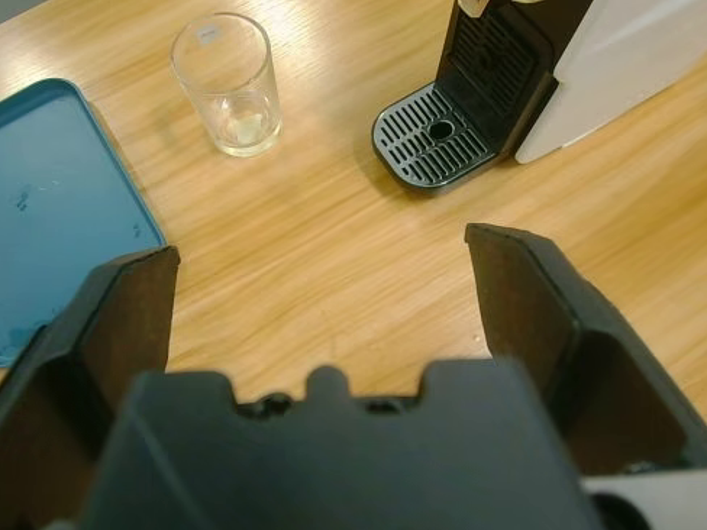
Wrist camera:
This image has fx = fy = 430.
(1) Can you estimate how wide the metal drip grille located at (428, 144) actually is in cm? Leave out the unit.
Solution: 7.2
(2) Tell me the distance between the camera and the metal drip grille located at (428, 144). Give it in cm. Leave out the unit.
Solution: 34.0
